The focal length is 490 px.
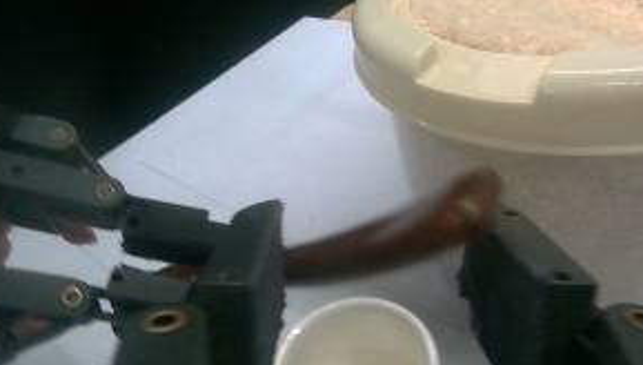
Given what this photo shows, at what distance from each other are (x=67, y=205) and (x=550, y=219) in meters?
0.166

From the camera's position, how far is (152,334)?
0.068 meters

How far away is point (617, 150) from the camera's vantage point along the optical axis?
0.465ft

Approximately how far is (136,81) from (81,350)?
2.814ft

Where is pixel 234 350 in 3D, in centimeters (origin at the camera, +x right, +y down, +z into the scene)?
(-1.4, 2.7, 7.8)

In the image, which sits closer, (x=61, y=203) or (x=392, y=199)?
(x=61, y=203)

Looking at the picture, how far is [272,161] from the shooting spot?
0.418 m

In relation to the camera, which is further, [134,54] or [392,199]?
[134,54]

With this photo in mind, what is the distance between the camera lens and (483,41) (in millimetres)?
174

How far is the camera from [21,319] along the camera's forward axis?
0.122 meters

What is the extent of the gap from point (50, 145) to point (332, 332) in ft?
0.424

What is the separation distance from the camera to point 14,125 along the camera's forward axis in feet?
0.455

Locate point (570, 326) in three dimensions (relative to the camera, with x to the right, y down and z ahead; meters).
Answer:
(0.039, 0.022, 0.073)

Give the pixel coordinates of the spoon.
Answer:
(383,241)

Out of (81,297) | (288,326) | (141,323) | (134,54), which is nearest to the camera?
(141,323)

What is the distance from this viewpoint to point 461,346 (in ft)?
0.802

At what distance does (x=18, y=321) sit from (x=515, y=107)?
150 mm

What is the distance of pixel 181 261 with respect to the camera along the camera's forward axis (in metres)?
0.149

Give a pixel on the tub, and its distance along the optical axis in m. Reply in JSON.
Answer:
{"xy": [595, 112], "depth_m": 0.139}
